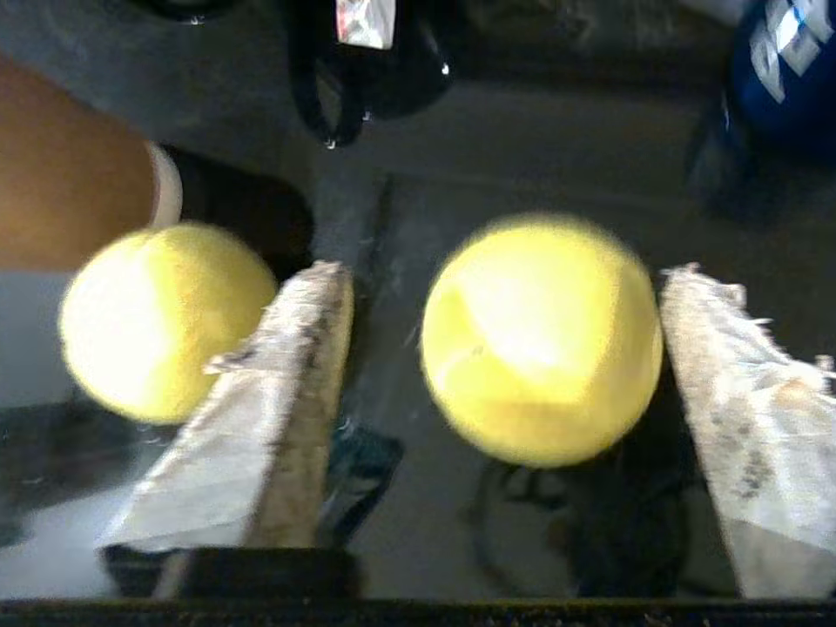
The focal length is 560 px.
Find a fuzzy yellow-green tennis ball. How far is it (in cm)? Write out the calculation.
Position in the image: (166, 297)
Edge pixels: (96, 398), (217, 229)
Size in pixels = √((217 − 96)² + (398 − 229)²) = 208 px
True size ≈ 6.5 cm
Distance = focal length × true size / size in pixels = 560 × 6.5 / 208 = 17.5 cm
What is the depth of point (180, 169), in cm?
24.8
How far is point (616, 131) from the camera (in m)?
0.200
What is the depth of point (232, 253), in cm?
18.6
